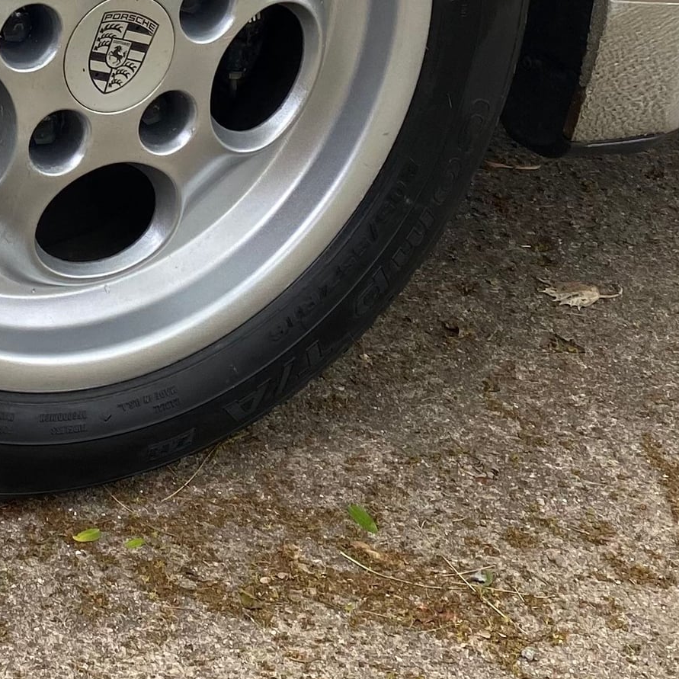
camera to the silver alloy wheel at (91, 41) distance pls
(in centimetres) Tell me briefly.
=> Maybe 153cm.
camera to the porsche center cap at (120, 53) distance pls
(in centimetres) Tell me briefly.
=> Maybe 154cm.
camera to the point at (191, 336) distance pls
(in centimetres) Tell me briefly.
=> Maybe 162cm.
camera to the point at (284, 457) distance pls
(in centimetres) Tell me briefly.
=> Maybe 167cm.
